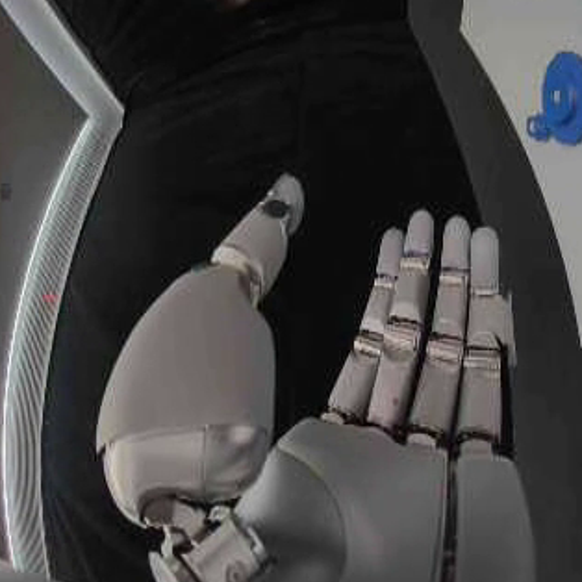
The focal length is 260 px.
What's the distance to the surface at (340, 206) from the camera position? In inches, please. 29.4 in.
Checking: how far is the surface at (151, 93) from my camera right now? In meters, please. 1.348 m.
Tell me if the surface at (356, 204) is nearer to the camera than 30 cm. No.
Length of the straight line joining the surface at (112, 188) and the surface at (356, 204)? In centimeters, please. 136.8 cm.
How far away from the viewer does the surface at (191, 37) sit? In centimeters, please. 109.8 cm.
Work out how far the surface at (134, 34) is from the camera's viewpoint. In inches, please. 39.5 in.
